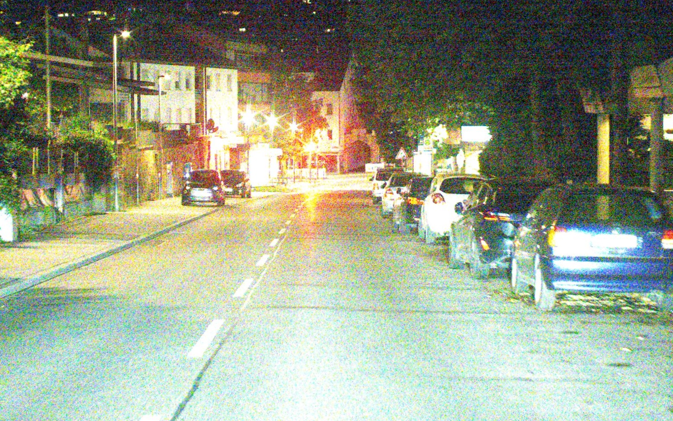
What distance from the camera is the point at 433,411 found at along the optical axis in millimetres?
9700

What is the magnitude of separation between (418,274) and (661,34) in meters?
10.6

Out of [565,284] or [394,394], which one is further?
[565,284]

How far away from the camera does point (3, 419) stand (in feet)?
31.0

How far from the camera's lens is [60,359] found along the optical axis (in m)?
12.4

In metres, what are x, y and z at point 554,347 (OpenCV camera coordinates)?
(1.88, 1.17, 13.30)

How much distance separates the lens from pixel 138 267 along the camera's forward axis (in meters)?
24.3

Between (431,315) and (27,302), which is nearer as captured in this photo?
(431,315)

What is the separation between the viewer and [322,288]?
62.8ft

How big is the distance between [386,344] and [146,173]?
166 feet

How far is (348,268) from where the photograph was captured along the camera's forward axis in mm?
23257

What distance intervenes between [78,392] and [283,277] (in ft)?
35.7

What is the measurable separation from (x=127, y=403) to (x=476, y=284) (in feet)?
35.7

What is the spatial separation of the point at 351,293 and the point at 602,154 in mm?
23184

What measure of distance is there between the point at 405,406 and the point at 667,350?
160 inches

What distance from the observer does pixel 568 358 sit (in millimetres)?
12522

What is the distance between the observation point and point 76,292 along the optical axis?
65.0 ft

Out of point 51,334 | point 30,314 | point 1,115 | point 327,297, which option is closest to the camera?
point 51,334

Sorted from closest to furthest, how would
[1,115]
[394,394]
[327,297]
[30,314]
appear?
[394,394], [30,314], [327,297], [1,115]

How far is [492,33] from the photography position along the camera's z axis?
120ft

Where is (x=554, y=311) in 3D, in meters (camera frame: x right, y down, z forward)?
(2.38, 1.09, 16.79)

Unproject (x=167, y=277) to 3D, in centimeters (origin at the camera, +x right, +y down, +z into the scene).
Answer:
(-240, 94, 2192)

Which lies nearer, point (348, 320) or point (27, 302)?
point (348, 320)
